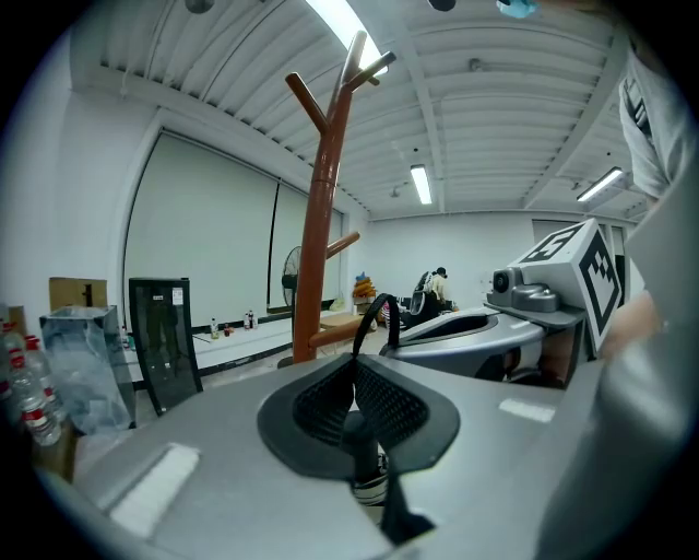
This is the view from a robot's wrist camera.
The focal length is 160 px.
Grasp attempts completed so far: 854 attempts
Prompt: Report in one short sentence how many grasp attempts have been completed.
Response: 854 grasp attempts have been completed.

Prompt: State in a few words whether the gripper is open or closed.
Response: It is open.

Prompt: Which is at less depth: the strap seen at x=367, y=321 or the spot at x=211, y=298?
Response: The strap seen at x=367, y=321 sits closer.

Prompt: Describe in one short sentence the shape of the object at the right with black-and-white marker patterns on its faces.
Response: It is shaped like a cube.

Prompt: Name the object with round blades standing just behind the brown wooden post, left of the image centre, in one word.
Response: Fan

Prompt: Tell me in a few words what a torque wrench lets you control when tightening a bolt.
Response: The tightening torque applied

